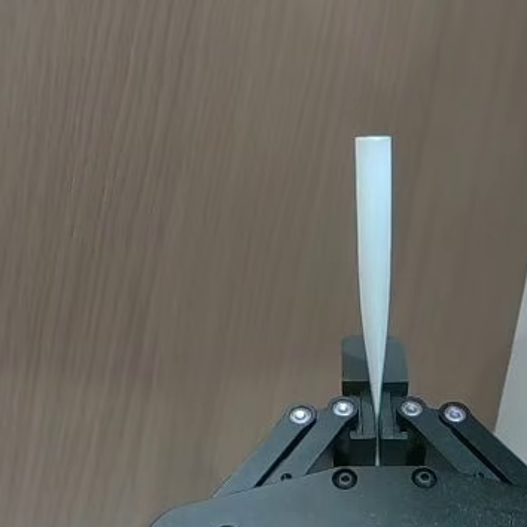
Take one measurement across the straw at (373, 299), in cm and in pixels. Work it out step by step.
Actual span ≈ 7.2 cm
Opposite edges: (373, 136), (373, 405)
Span in the image = 405 - 136 = 269 px
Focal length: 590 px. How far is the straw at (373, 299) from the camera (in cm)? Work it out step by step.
Depth = focal length * actual span / span in the image = 590 * 7.2 / 269 = 15.8 cm
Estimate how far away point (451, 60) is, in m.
0.509
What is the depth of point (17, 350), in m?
0.262
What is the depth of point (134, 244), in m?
0.300
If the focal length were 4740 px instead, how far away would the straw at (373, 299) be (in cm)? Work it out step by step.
Depth = focal length * actual span / span in the image = 4740 * 7.2 / 269 = 126.9 cm
